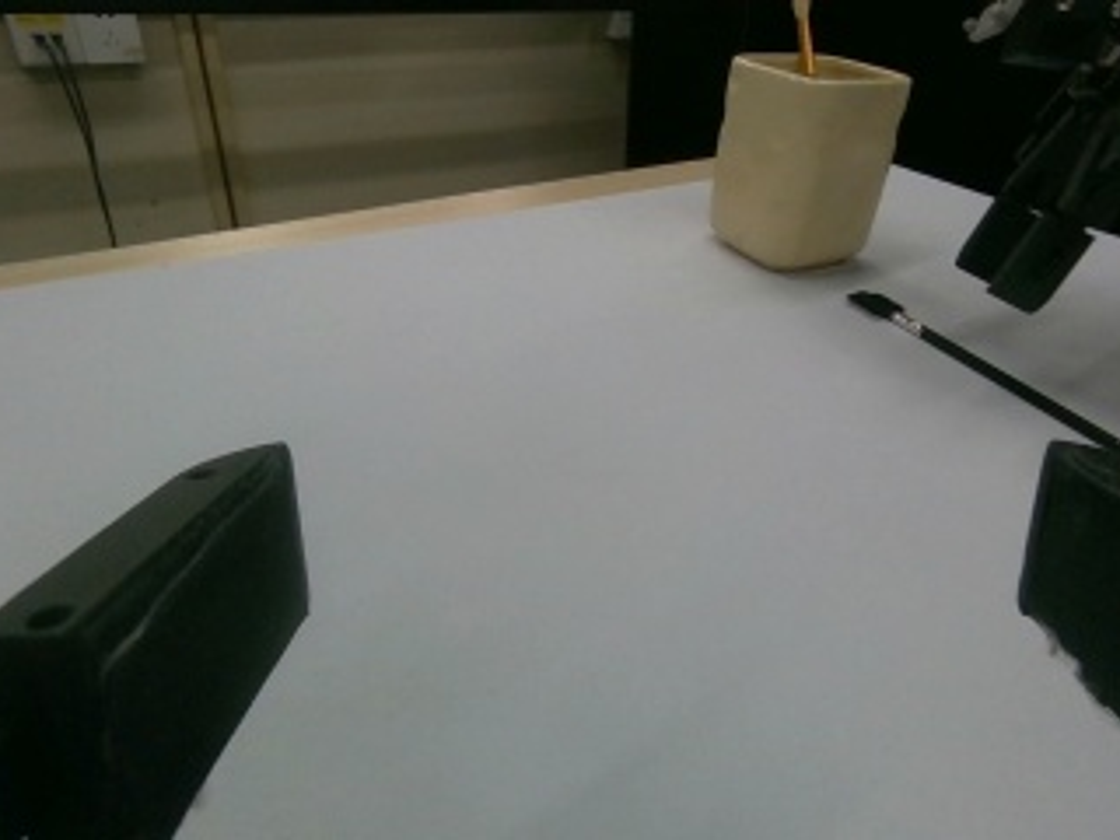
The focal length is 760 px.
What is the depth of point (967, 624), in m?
0.237
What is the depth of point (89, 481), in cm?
26.7
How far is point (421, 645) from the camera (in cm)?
21.8
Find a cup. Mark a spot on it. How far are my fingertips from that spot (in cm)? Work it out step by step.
Where the fingertips would meet: pixel (650, 471), depth: about 11.4 cm
Cup: pixel (810, 131), depth: about 41.2 cm
Forward = object depth - fingertip depth = 41.2 - 11.4 = 29.8 cm
Right of the fingertips: about 11.3 cm
Down from the fingertips: about -16.5 cm
Total distance = sqrt(forward^2 + right^2 + down^2) = sqrt(29.8^2 + 11.3^2 + (-16.5)^2) = 35.9 cm
